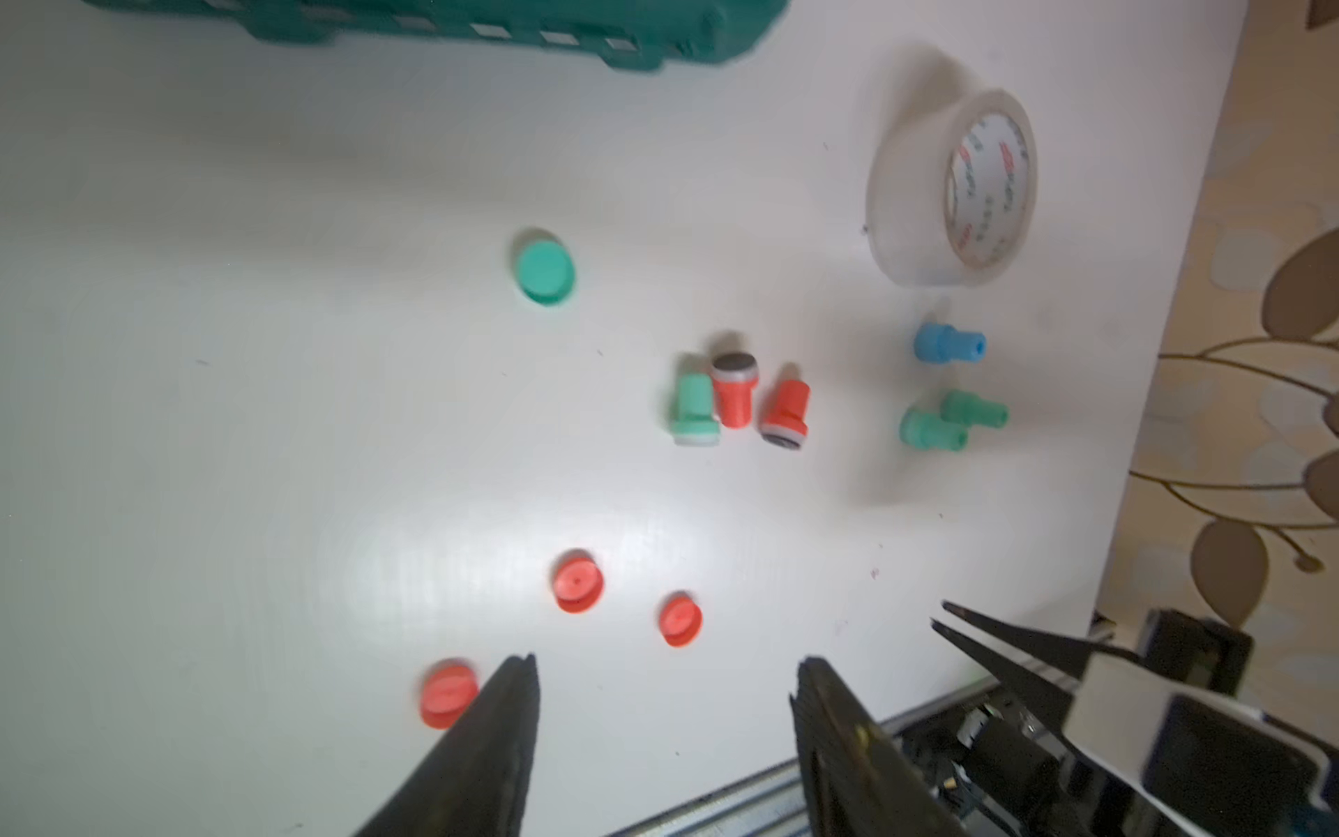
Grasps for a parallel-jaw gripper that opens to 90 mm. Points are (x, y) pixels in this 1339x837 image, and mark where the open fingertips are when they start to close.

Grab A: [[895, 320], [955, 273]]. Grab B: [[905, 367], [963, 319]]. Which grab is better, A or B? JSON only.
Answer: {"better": "B", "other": "misses"}

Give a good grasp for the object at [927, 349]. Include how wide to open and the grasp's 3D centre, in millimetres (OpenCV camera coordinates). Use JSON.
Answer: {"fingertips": [[929, 378], [939, 309]], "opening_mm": 45, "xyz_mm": [187, -48, 327]}

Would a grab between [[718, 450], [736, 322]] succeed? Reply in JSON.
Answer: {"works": true}

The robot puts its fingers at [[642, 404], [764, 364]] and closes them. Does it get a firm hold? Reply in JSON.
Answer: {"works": true}

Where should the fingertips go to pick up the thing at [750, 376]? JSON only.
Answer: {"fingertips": [[695, 341], [714, 449]]}

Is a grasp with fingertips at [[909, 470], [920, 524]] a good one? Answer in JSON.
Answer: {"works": false, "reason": "misses"}

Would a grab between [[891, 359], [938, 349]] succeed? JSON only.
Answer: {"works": false, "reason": "misses"}

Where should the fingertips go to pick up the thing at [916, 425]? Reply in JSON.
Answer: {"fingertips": [[911, 460], [929, 398]]}

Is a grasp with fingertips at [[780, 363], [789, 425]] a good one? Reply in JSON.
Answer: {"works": false, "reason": "finger_hits_object"}

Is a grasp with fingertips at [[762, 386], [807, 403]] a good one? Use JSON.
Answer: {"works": true}

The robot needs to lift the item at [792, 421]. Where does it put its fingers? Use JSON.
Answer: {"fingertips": [[751, 381], [813, 408]]}

